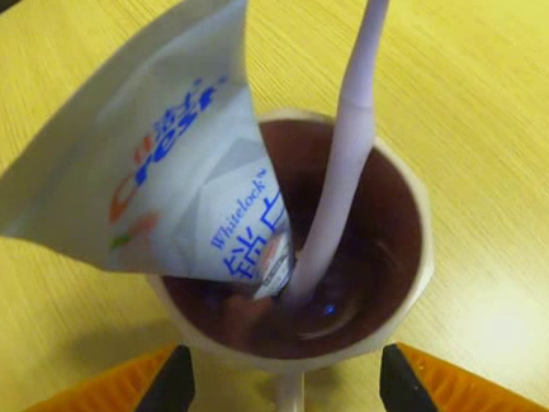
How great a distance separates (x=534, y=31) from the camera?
255mm

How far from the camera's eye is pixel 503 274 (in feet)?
0.663

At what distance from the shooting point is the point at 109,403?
3.98 inches

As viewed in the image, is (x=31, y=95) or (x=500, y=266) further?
(x=31, y=95)

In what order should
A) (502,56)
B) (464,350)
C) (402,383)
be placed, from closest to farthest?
(402,383) → (464,350) → (502,56)

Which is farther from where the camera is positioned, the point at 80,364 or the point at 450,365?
the point at 80,364

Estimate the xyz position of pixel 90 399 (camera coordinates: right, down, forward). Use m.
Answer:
(-0.056, 0.068, 0.102)

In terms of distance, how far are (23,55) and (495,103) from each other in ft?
1.263

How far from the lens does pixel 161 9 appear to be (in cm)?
28.8

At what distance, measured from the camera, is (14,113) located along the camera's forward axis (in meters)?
0.268

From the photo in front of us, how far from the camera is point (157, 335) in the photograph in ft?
0.687

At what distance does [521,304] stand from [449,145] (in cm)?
11.8

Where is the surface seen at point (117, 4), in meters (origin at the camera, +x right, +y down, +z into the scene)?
(-0.140, -0.197, 0.296)

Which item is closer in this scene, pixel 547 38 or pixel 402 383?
pixel 402 383

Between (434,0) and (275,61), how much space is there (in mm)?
149

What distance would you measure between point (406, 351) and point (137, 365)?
9.8cm

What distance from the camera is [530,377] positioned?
0.592 ft

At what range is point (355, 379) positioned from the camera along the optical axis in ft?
0.633

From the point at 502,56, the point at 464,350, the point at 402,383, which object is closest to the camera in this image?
the point at 402,383

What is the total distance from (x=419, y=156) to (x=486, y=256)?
0.078 meters

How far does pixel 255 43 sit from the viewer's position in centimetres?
26.7

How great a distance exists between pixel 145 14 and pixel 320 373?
32.0 cm

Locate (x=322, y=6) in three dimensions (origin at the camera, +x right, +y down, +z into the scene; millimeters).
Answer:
(36, -172, 275)
